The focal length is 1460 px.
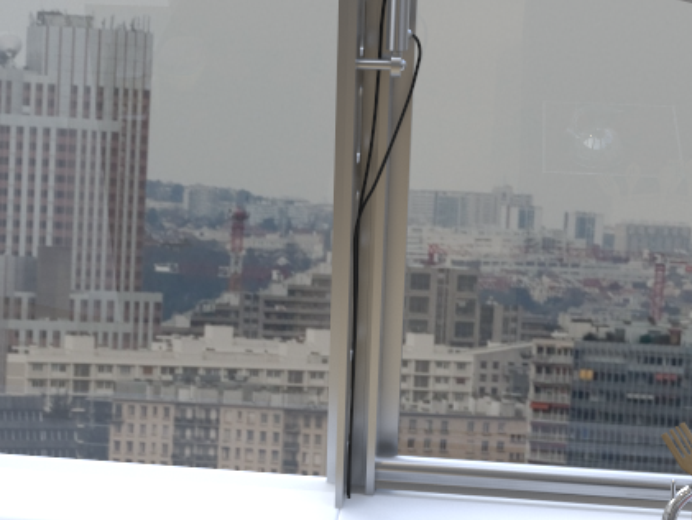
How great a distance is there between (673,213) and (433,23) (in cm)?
87

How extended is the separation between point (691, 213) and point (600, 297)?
1.14 ft

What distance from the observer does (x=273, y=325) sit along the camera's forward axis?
14.6 ft

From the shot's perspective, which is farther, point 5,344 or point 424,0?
point 5,344

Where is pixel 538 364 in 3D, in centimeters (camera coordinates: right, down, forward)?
(57, 31, 439)

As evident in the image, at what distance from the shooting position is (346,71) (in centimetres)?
418

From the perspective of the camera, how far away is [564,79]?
4157 millimetres

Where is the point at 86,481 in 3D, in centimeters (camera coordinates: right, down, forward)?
(-79, 67, 437)

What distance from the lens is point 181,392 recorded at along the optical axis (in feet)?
14.9

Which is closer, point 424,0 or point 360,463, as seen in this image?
point 424,0

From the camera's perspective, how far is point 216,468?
459 cm

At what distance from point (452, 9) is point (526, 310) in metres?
0.90

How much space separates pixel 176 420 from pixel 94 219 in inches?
27.0

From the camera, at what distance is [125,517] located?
4.15 meters

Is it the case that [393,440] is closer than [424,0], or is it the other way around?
[424,0]

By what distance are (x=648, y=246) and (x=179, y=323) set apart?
141 cm

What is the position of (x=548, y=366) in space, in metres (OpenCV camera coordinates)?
(0.60, 0.32, 4.39)

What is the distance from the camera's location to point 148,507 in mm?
4215

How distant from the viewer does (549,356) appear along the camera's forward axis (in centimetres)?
438

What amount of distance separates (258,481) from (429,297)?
0.78 m

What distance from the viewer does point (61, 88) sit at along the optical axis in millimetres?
4304
